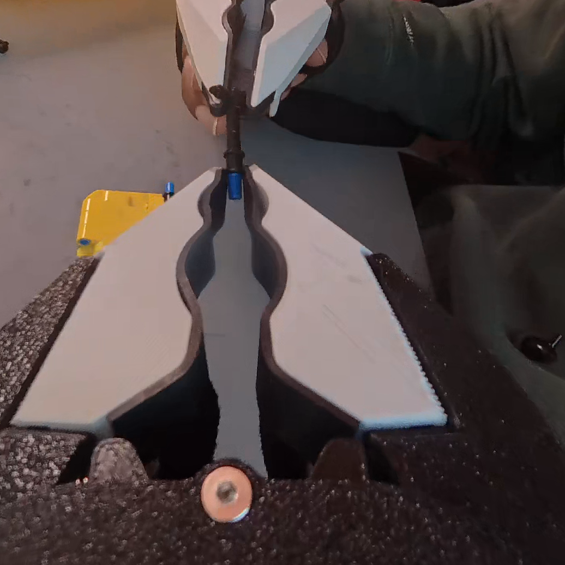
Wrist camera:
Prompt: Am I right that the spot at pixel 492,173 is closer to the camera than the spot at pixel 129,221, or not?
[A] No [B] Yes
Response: A

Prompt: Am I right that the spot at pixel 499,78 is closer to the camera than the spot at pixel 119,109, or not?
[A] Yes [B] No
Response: B

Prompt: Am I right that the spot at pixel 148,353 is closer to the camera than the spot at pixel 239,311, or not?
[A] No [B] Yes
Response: B

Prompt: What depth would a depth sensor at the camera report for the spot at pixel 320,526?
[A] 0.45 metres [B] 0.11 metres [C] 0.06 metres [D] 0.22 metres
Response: C

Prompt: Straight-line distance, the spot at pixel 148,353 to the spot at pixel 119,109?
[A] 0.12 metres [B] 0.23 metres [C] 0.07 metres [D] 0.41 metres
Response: B

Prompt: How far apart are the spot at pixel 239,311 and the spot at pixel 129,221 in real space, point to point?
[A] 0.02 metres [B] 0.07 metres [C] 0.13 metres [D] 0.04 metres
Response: B

